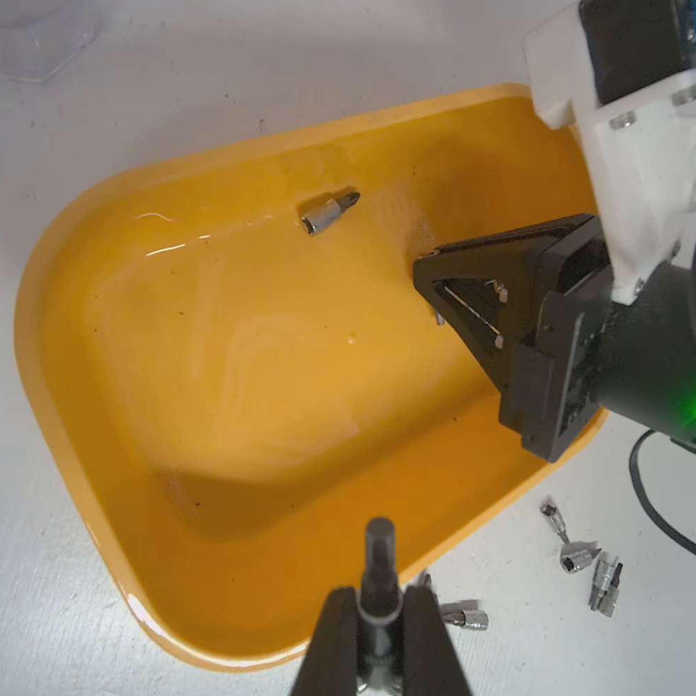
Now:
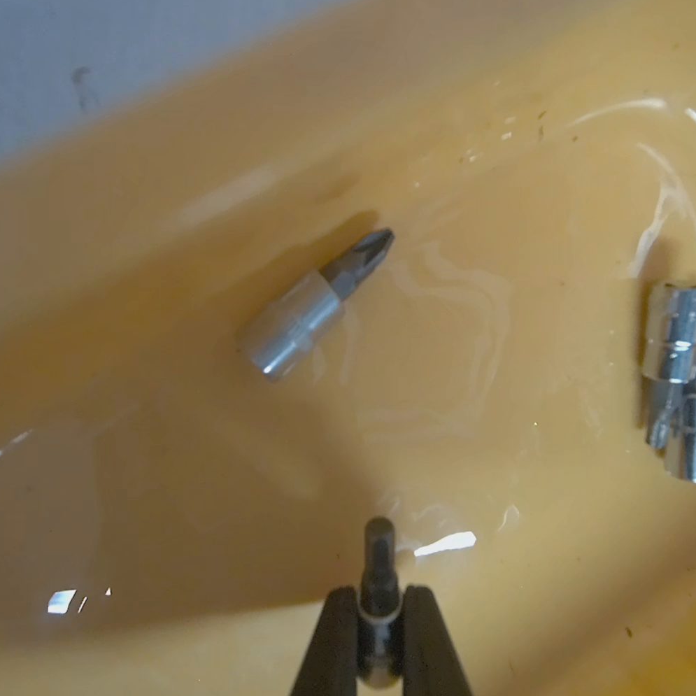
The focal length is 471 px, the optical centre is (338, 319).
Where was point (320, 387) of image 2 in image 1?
[303, 241]
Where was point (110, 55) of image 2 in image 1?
[246, 105]
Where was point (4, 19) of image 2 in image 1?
[216, 87]
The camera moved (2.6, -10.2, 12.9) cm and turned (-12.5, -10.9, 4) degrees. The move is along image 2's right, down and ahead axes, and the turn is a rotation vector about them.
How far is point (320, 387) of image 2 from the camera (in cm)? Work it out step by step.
Same point in image 1: (303, 241)
Lens distortion: small
With the camera's turn undone = (303, 241) rotated by (12.5, 10.9, -4) degrees = (384, 129)
Parallax in y = 129 - 387 = -258 px
Pixels from centre = 129 - 319 = -190 px
Depth = (focal length * move down - pixels from centre * move ahead) / parallax = (471 * (-10.2) - (-190) * 12.9) / (-258) = (-4804.2 - (-2451)) / (-258) = -2353.2 / (-258) = 9.1 cm
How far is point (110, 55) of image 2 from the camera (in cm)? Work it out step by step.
Same point in image 1: (246, 105)
Lens distortion: small, but non-square pixels can throw off triangulation
Estimated depth: about 7.8 cm
